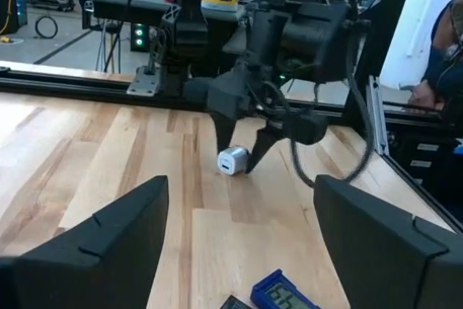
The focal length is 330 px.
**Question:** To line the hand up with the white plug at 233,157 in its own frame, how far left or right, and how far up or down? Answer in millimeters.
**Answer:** You'd move 13 mm right and 126 mm down.

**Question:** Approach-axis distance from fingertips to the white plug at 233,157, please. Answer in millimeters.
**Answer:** I'd say 298 mm.

